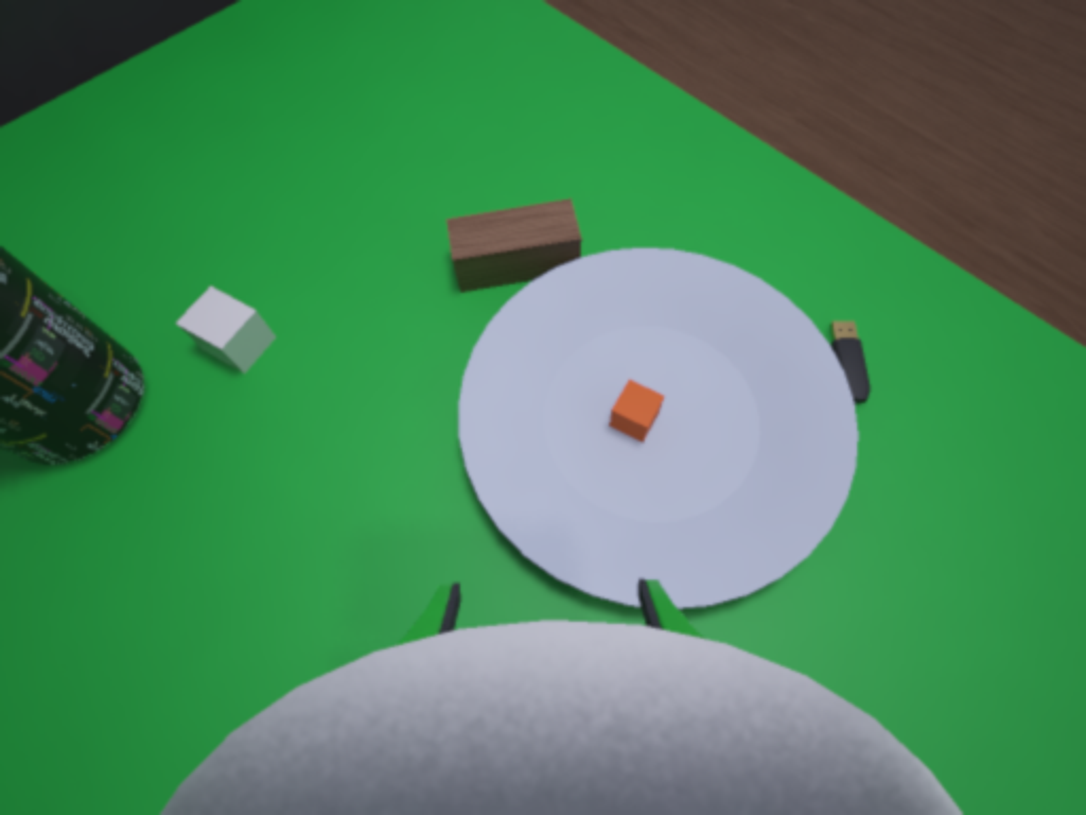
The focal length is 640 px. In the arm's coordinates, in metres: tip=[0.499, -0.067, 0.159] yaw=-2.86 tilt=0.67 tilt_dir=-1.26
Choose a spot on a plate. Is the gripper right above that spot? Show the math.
Plate: pixel (707, 453)
Where the gripper would land if lowered straight down: (558, 658)
Gap right in the image ≈ 0.078 m
Gap up in the image ≈ 0.095 m
Image right, in the arm's axes = (cos(yaw), sin(yaw)) = (cos(-2.86), sin(-2.86)) = (-0.961, -0.278)
Image up, in the arm's axes = (-sin(yaw), cos(yaw)) = (0.278, -0.961)
Move = gap right * image right + gap up * image up = 0.078 * (-0.961, -0.278) + 0.095 * (0.278, -0.961) = (-0.049, -0.113) m
New position = tip + move = (0.499, -0.067) + (-0.049, -0.113) = (0.450, -0.180) m
Distance to move = sqrt((-0.049)^2 + (-0.113)^2) = 0.123 m
Lined up (within 0.02 m)? 0.123 >= 0.02, so no
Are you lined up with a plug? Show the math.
Plug: pixel (851, 359)
Where the gripper would land if lowered straight down: (558, 658)
Gap right in the image ≈ 0.158 m
Gap up in the image ≈ 0.143 m
Image right, in the arm's axes = (cos(yaw), sin(yaw)) = (cos(-2.86), sin(-2.86)) = (-0.961, -0.278)
Image up, in the arm's axes = (-sin(yaw), cos(yaw)) = (0.278, -0.961)
Move = gap right * image right + gap up * image up = 0.158 * (-0.961, -0.278) + 0.143 * (0.278, -0.961) = (-0.112, -0.181) m
New position = tip + move = (0.499, -0.067) + (-0.112, -0.181) = (0.387, -0.248) m
Distance to move = sqrt((-0.112)^2 + (-0.181)^2) = 0.213 m
Lined up (within 0.02 m)? 0.213 >= 0.02, so no
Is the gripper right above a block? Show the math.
Block: pixel (635, 410)
Where the gripper would land if lowered straight down: (558, 658)
Gap right in the image ≈ 0.041 m
Gap up in the image ≈ 0.110 m
Image right, in the arm's axes = (cos(yaw), sin(yaw)) = (cos(-2.86), sin(-2.86)) = (-0.961, -0.278)
Image up, in the arm's axes = (-sin(yaw), cos(yaw)) = (0.278, -0.961)
Move = gap right * image right + gap up * image up = 0.041 * (-0.961, -0.278) + 0.110 * (0.278, -0.961) = (-0.009, -0.117) m
New position = tip + move = (0.499, -0.067) + (-0.009, -0.117) = (0.490, -0.184) m
Distance to move = sqrt((-0.009)^2 + (-0.117)^2) = 0.117 m
Lined up (within 0.02 m)? 0.117 >= 0.02, so no
